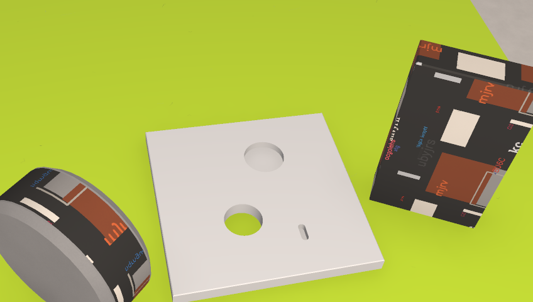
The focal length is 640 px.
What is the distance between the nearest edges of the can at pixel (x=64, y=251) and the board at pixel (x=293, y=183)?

2 centimeters

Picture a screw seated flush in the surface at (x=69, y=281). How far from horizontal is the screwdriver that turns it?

0°

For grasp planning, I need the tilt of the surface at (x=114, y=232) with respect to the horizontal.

41°

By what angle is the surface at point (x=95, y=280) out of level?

69°

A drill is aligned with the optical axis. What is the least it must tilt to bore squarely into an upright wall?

47°

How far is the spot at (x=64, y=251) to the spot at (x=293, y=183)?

17 centimeters

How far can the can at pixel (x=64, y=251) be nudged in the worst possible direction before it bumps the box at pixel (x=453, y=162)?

16 centimeters

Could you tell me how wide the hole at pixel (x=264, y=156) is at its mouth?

3 centimeters

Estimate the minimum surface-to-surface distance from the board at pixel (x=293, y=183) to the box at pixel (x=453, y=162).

1 centimeter

